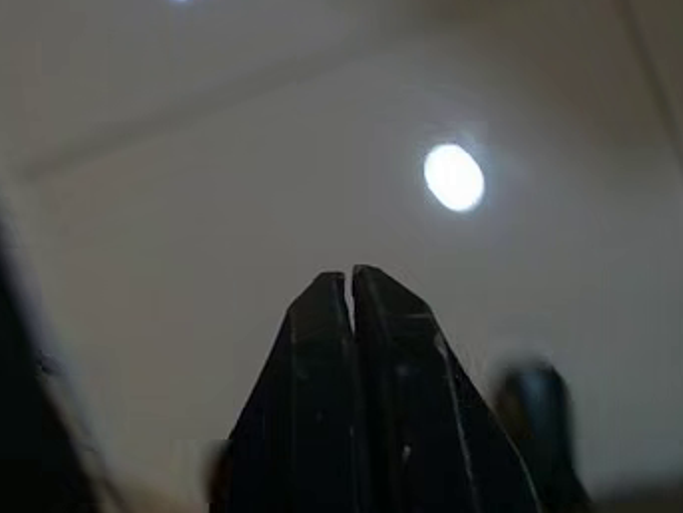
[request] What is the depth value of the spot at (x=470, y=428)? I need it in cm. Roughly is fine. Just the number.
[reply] 8
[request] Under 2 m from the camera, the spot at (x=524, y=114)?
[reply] yes
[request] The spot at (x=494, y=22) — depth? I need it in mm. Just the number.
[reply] 846
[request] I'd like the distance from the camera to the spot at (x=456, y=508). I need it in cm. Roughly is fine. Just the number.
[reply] 7
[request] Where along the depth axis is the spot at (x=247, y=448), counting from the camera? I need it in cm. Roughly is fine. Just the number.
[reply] 8
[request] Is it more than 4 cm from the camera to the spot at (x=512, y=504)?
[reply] yes
